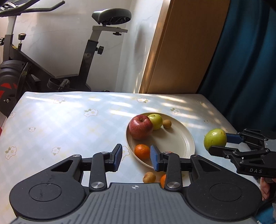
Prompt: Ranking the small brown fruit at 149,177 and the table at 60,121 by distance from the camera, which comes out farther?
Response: The table

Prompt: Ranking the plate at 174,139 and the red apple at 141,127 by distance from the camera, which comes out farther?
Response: The plate

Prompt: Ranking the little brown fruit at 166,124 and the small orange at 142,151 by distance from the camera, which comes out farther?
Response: The little brown fruit

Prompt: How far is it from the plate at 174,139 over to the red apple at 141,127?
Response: ~12.6 cm

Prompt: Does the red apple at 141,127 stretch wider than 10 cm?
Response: No

